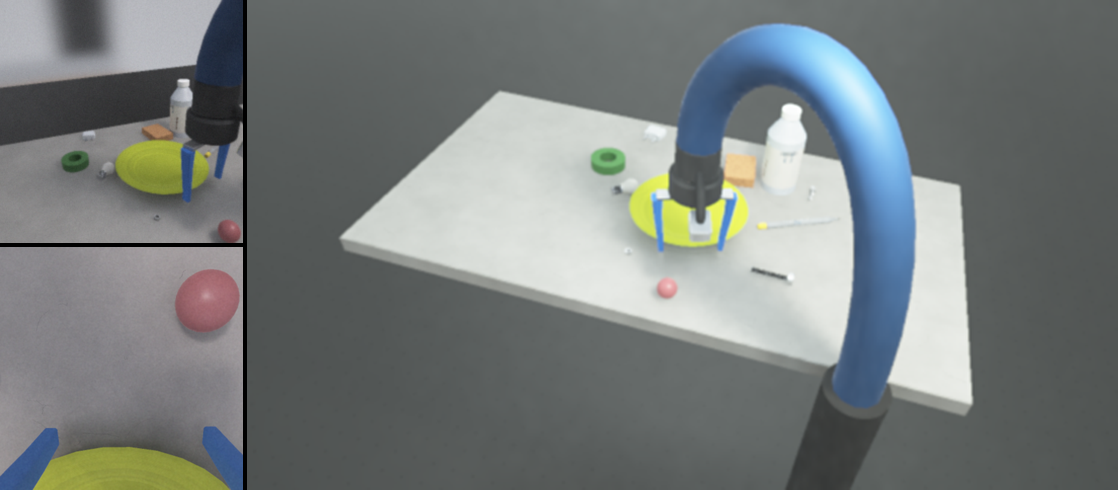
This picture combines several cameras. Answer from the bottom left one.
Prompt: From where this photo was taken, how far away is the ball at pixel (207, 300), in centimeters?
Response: 8.5 centimeters.

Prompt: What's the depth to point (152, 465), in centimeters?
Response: 13.1 centimeters.

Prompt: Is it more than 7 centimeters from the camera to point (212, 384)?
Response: Yep.

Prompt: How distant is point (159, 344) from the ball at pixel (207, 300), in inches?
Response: 1.7 inches.

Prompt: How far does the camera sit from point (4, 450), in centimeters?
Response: 15.0 centimeters.

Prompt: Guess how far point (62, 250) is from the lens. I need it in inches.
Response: 4.3 inches.

